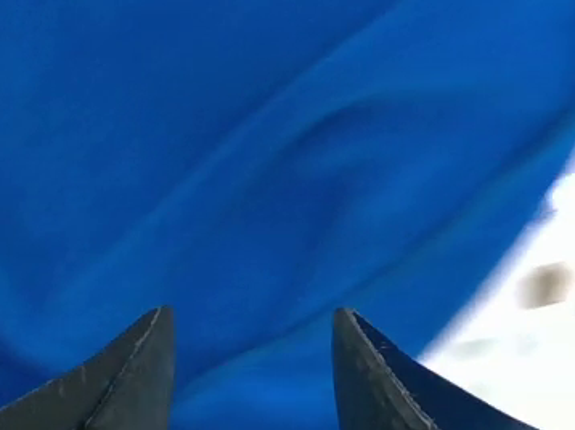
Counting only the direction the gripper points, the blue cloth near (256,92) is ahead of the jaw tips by 112 millimetres.
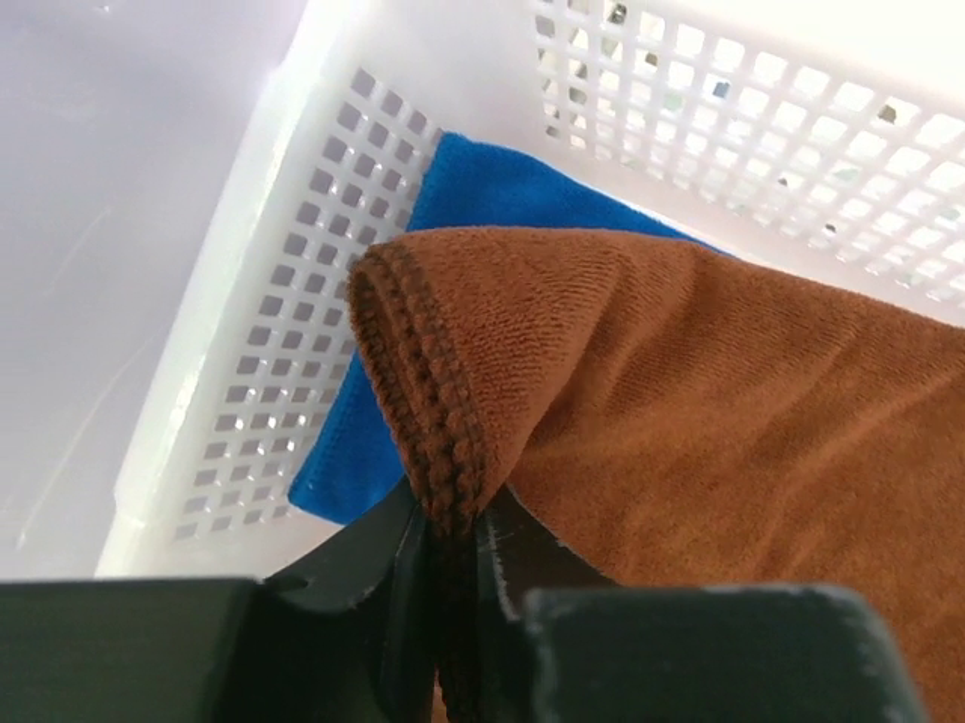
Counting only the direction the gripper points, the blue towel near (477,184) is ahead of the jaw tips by 101 millimetres.
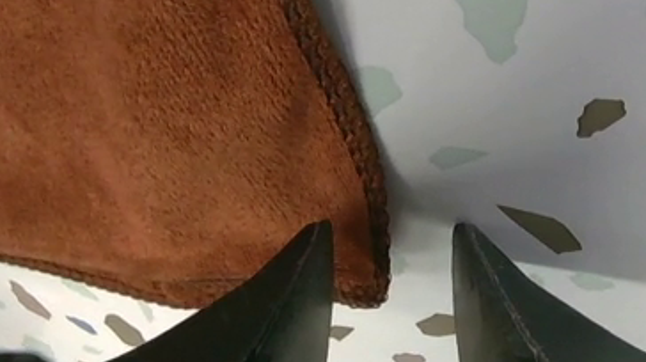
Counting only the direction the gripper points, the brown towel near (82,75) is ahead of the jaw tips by 28 millimetres.
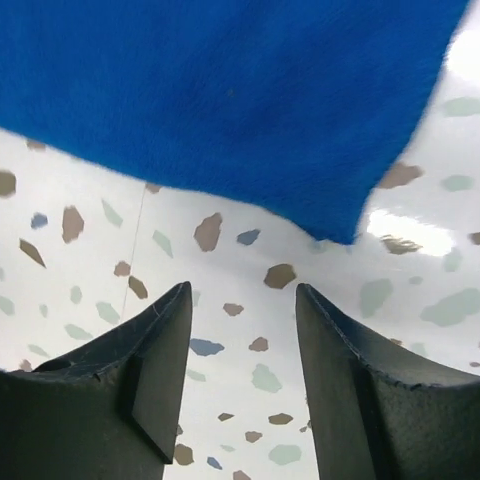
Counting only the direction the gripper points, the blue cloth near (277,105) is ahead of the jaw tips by 60 millimetres.
